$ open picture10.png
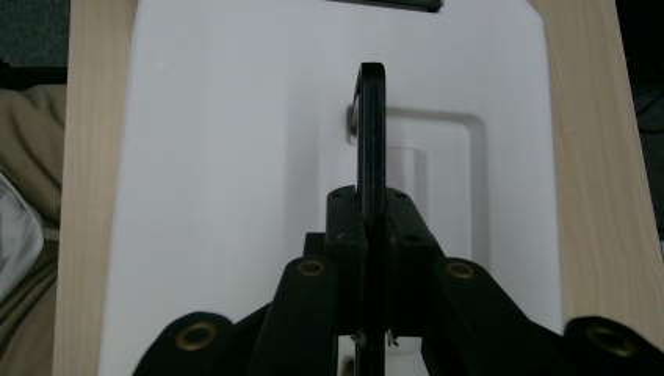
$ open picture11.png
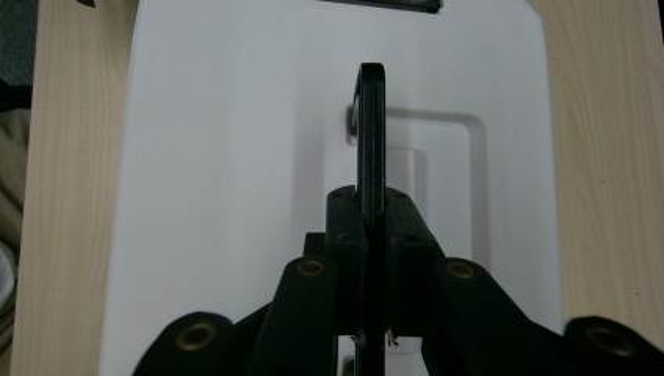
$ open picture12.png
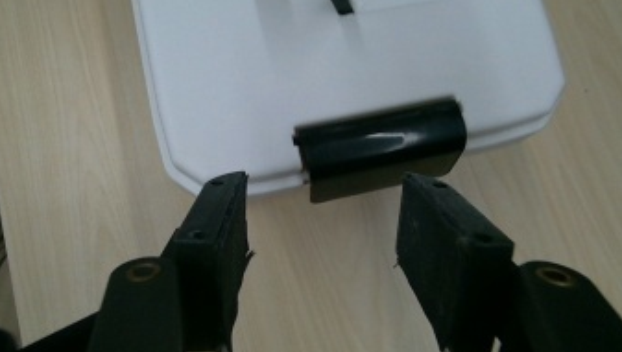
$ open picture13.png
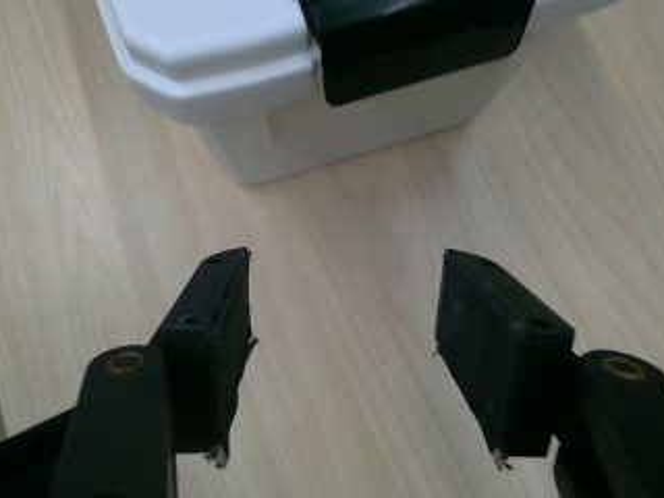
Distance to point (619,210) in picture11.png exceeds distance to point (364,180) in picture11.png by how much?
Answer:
By about 23.5 centimeters.
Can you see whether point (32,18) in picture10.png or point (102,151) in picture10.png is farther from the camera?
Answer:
Point (32,18) in picture10.png lies farther out.
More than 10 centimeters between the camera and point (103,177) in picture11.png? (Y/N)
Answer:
Y.
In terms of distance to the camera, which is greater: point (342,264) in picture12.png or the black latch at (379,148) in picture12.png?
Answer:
Point (342,264) in picture12.png, I'd say.
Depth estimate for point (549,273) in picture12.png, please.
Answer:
7.1 centimeters or so.
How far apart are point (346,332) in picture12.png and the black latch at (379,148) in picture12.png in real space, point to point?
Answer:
Roughly 18.1 centimeters in a straight line.
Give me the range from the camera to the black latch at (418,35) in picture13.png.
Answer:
About 13.3 centimeters.
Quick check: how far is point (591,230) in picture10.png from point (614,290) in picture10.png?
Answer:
Roughly 6.9 centimeters.
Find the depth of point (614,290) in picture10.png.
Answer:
It's roughly 36.7 centimeters from the lens.
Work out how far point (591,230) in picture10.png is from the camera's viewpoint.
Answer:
36.8 centimeters from the camera.
